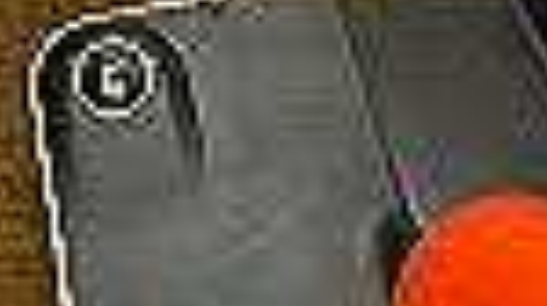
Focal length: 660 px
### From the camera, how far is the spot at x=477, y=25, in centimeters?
56.0

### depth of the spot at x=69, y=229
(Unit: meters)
0.418

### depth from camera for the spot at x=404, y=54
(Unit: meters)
0.542

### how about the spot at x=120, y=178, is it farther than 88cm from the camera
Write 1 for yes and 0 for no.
0

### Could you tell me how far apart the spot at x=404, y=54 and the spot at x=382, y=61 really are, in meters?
0.021

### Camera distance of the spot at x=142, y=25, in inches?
18.4

